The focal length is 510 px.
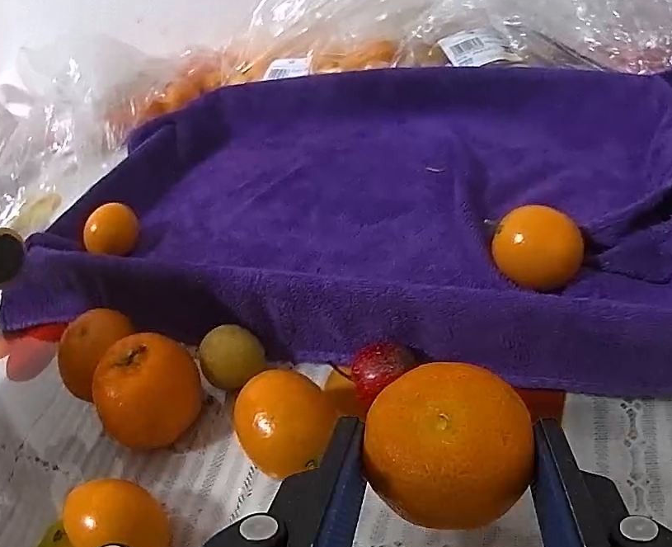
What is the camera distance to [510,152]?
264mm

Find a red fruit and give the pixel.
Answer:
[382, 366]

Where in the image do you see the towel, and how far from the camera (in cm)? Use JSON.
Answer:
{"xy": [406, 187], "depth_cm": 26.0}

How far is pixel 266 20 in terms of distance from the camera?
440 millimetres

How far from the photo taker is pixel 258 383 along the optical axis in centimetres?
15.2

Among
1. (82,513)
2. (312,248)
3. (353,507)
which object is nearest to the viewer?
(353,507)

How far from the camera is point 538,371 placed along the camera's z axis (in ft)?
0.472

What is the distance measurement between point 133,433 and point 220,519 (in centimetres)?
4.3

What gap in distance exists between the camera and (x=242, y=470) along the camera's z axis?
0.163 m

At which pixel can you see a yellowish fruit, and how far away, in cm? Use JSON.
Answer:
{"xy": [231, 356], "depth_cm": 17.9}

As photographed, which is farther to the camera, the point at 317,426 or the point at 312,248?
the point at 312,248

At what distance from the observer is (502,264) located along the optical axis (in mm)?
179

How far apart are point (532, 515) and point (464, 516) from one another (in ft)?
0.133

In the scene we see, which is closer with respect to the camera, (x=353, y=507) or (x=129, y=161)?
(x=353, y=507)

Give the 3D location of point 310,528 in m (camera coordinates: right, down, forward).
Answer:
(-0.006, 0.043, 0.079)

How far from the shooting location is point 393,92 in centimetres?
32.3

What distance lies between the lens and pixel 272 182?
0.994ft

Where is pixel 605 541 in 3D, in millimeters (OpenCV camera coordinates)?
(42, 44, 65)

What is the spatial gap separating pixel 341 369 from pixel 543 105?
204 mm

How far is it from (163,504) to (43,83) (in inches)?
15.40
